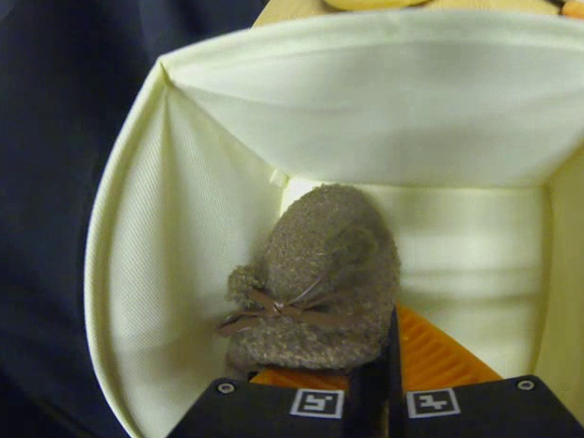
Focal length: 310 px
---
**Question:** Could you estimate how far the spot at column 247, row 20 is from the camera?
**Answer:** 63.4 cm, roughly.

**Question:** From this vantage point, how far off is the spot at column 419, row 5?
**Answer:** Roughly 25.1 cm.

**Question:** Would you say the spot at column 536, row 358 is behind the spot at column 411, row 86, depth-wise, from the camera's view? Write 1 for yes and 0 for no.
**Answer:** 1

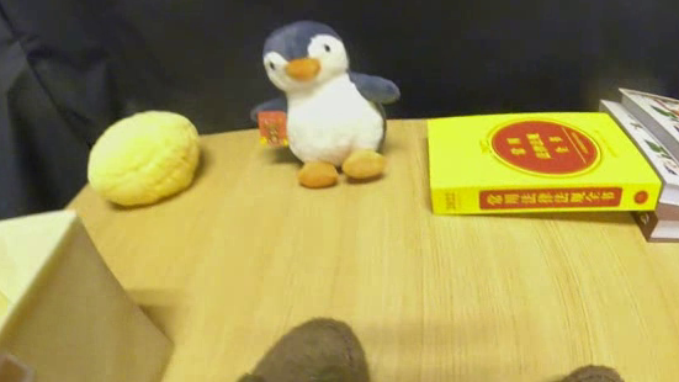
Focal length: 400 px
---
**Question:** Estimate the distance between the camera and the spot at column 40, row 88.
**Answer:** Close to 74.2 cm.

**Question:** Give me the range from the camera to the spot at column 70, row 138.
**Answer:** Approximately 83.2 cm.

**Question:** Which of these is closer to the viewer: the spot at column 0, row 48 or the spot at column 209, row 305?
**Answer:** The spot at column 209, row 305 is nearer the lens.

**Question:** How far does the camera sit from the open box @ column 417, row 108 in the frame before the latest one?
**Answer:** Maybe 11.5 cm.

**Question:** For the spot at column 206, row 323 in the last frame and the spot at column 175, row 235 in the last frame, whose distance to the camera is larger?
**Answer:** It's the spot at column 175, row 235 in the last frame.

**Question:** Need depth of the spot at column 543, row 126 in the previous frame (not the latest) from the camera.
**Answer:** About 10.0 cm from the camera.

